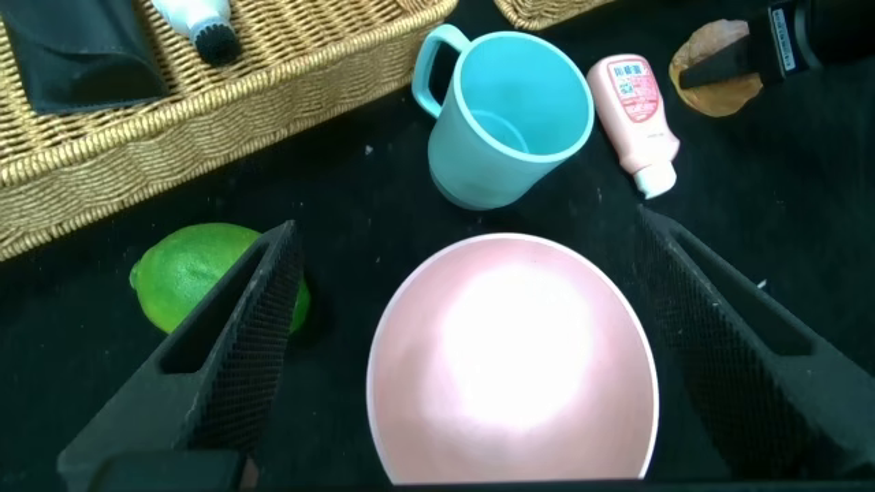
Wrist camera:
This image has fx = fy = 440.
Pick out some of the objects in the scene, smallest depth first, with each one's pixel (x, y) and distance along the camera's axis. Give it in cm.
1. green lime: [177, 272], 20.2 cm
2. black pouch: [71, 56], 23.5 cm
3. wicker basket: [302, 64], 23.9 cm
4. pink bowl: [503, 357], 27.7 cm
5. light blue mug: [516, 108], 29.3 cm
6. pink plastic bottle: [628, 99], 34.1 cm

